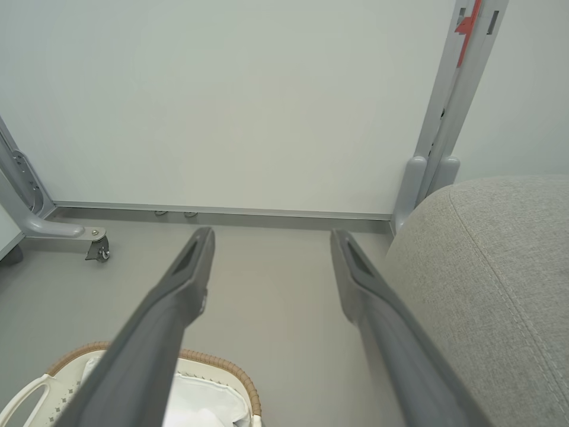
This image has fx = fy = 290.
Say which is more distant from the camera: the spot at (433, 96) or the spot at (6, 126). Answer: the spot at (6, 126)
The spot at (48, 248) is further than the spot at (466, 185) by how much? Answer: 39.2 cm
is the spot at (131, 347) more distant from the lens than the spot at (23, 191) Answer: nope
